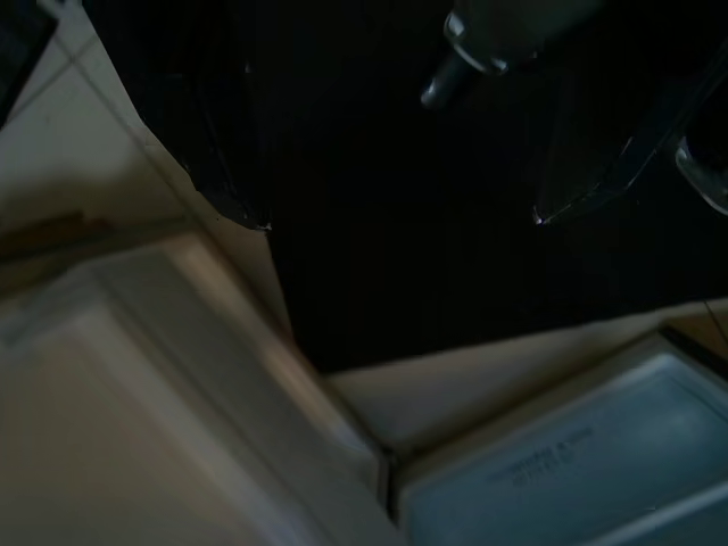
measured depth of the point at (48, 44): 63.6cm
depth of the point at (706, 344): 67.1cm
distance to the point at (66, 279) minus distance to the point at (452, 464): -36.1cm
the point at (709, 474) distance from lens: 45.9cm
